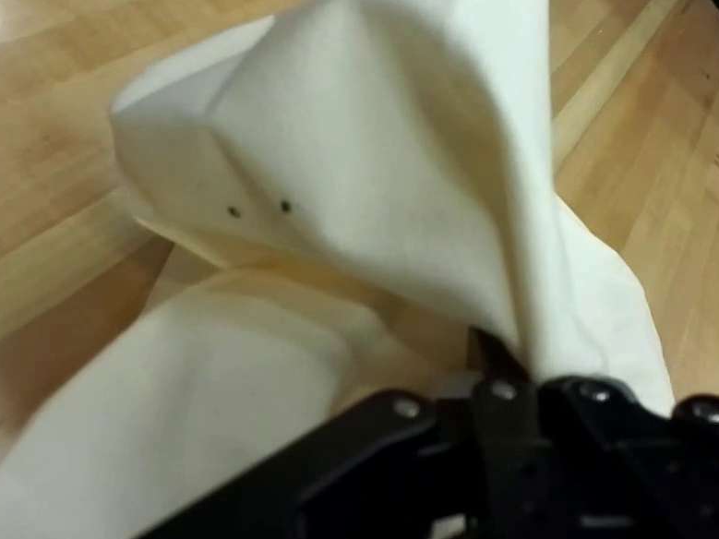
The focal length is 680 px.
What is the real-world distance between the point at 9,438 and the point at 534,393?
19.2cm

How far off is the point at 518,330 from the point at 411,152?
0.047 meters

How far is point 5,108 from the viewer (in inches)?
11.50

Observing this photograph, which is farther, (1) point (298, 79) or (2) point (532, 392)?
(1) point (298, 79)

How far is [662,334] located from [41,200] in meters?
0.420

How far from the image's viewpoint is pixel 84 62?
1.061ft

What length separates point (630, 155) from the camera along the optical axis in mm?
593

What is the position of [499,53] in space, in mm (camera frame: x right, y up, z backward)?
(30, 45, -142)

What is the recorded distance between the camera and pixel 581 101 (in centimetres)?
59.1

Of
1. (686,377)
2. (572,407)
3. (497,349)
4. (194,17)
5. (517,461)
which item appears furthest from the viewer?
(686,377)

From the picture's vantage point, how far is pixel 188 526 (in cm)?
9.0

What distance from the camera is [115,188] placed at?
0.301 metres

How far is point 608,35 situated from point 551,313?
0.633 m

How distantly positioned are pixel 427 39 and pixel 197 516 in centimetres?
10.3

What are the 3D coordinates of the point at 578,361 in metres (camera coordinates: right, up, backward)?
(0.045, -0.019, -0.138)

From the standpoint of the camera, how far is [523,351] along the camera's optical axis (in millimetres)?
142

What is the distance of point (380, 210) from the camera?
0.519 ft

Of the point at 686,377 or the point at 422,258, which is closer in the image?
the point at 422,258

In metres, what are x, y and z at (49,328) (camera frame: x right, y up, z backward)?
(-0.116, -0.022, -0.260)

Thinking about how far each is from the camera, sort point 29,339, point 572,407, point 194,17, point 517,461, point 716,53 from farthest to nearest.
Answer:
point 716,53, point 194,17, point 29,339, point 572,407, point 517,461

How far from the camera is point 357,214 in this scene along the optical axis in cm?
16.0

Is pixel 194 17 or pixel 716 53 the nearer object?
pixel 194 17

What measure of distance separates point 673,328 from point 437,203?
42.1 cm
